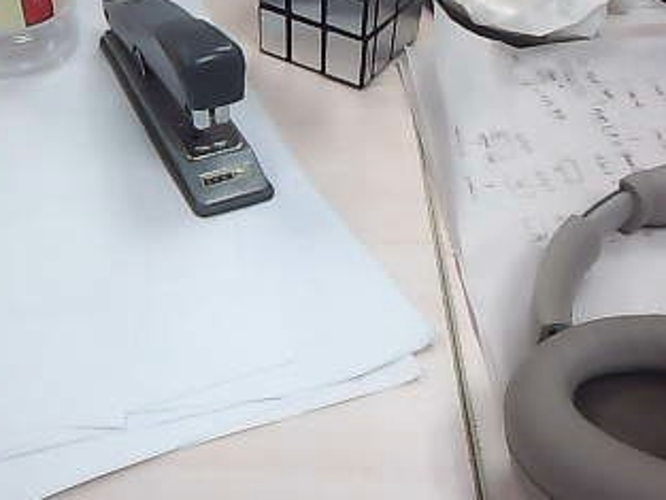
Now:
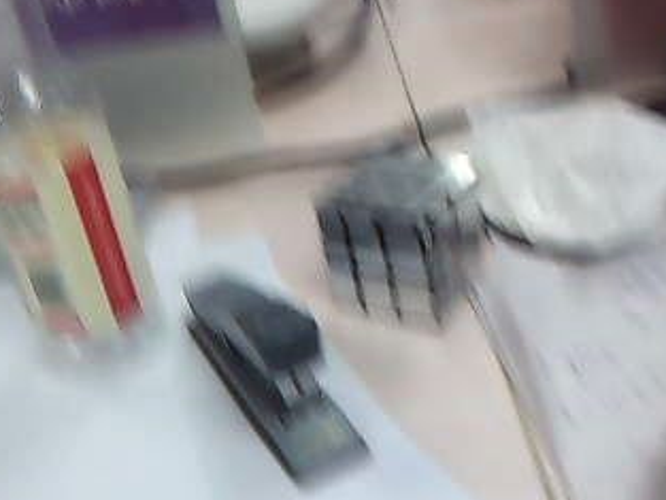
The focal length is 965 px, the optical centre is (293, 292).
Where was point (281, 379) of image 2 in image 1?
[196, 108]
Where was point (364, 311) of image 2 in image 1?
[290, 56]
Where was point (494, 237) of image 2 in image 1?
[435, 5]
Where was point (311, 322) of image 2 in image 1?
[237, 48]
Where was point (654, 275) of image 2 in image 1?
[583, 71]
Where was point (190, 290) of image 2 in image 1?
[109, 2]
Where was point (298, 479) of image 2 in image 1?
[198, 208]
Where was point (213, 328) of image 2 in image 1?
[129, 44]
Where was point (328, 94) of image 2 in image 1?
out of view
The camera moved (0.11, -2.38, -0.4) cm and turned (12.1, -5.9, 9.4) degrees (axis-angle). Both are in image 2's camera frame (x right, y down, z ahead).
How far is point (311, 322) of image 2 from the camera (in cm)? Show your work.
Same point in image 1: (237, 48)
Lens distortion: small
With the camera's turn undone = (237, 48) rotated by (-12.1, 5.9, -9.4) degrees = (315, 260)
Parallax in y = 260 - 322 = -62 px
Pixels from centre = 260 - 292 = -32 px
Depth = (focal length * move down - pixels from centre * move ahead) / parallax = (965 * (-2.38) - (-32) * (-0.4)) / (-62) = (-2296.7 - 12.8) / (-62) = -2309.5 / (-62) = 37.2 cm
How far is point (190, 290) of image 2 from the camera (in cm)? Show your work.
Same point in image 1: (109, 2)
Lens distortion: small
With the camera's turn undone = (109, 2) rotated by (-12.1, 5.9, -9.4) degrees = (189, 240)
Parallax in y = 240 - 290 = -50 px
Pixels from centre = 240 - 292 = -52 px
Depth = (focal length * move down - pixels from centre * move ahead) / parallax = (965 * (-2.38) - (-52) * (-0.4)) / (-50) = (-2296.7 - 20.8) / (-50) = -2317.5 / (-50) = 46.4 cm
